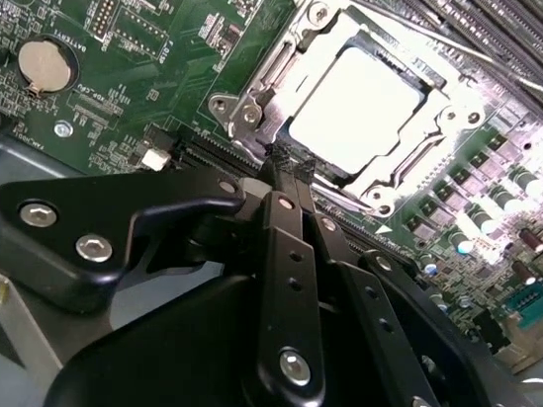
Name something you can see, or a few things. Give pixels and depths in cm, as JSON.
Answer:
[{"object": "green board", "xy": [136, 29], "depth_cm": 14.8}, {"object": "cpu", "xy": [359, 107], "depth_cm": 15.9}, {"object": "cover", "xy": [270, 73], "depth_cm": 15.3}]

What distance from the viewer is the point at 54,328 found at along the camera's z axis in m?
0.065

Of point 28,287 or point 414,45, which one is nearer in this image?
point 28,287

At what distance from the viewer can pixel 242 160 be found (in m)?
0.177

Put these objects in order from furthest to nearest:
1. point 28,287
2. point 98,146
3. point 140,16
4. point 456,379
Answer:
point 98,146, point 140,16, point 456,379, point 28,287

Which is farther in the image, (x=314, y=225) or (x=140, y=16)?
(x=140, y=16)

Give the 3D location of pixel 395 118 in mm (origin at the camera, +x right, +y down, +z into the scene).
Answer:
(51, -35, 163)

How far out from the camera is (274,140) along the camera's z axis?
0.169 meters

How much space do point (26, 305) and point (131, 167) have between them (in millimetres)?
120

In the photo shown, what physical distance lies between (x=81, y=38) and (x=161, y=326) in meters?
0.131

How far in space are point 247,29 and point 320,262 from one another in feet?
0.316

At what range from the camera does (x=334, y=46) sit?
148mm

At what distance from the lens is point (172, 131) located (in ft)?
0.517

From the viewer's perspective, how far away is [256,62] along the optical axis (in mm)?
157

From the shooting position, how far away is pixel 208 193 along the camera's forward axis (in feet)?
0.346

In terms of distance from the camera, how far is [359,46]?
0.493 ft

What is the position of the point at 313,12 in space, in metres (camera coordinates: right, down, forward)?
(0.015, -0.070, 0.143)

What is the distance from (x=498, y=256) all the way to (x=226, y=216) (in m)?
0.171
